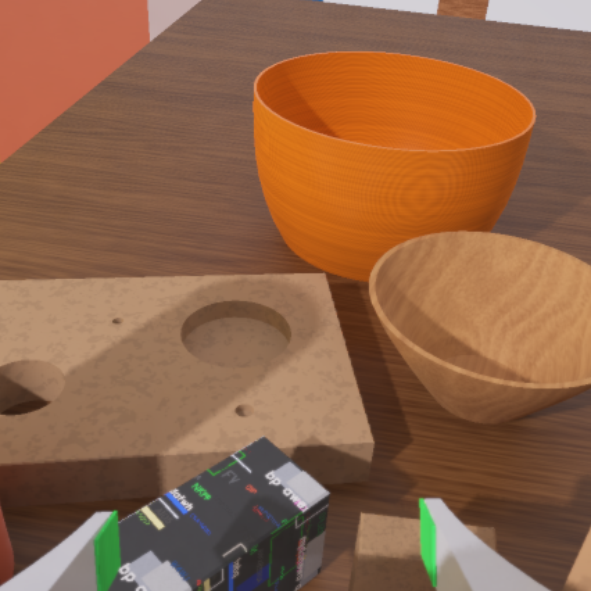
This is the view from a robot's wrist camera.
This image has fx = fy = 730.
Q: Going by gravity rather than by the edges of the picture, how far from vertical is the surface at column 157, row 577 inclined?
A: 90 deg.
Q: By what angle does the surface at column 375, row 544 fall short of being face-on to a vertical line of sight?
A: 2 deg.
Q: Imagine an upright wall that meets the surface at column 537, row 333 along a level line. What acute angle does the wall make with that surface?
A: 35 deg.
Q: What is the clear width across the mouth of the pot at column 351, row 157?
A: 14.7 cm.
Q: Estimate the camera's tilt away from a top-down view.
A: 55 deg.
